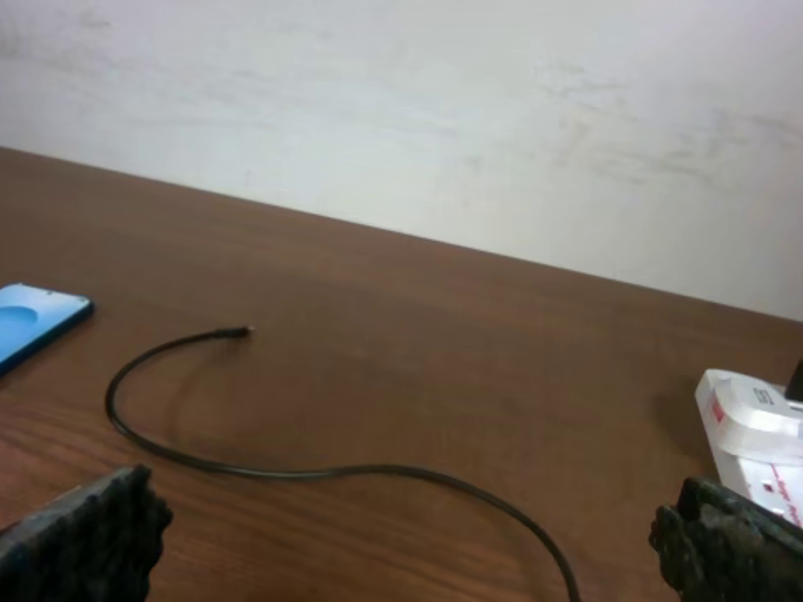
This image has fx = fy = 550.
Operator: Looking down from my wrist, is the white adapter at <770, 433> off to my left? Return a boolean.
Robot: False
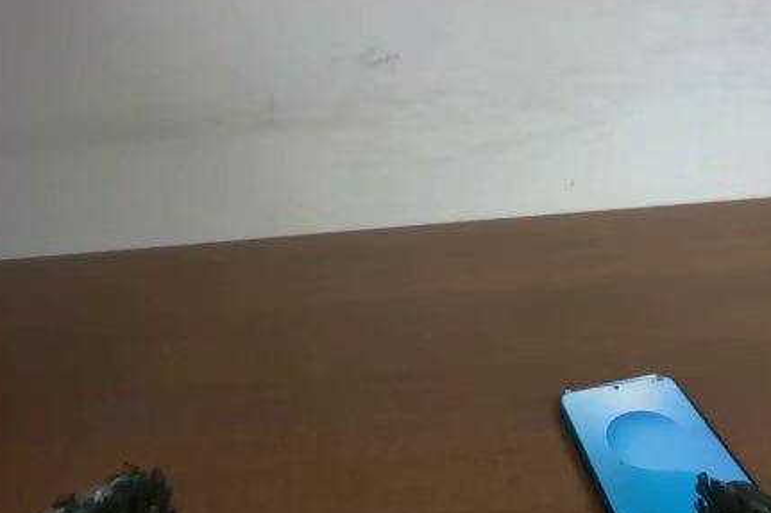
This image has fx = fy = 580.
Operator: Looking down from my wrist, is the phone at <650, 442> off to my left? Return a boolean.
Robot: False
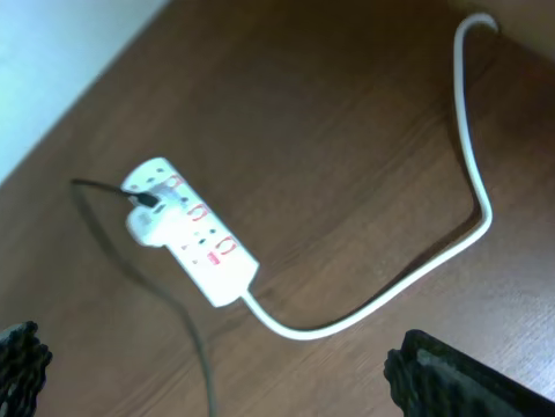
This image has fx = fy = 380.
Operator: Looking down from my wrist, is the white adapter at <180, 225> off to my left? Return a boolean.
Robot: True
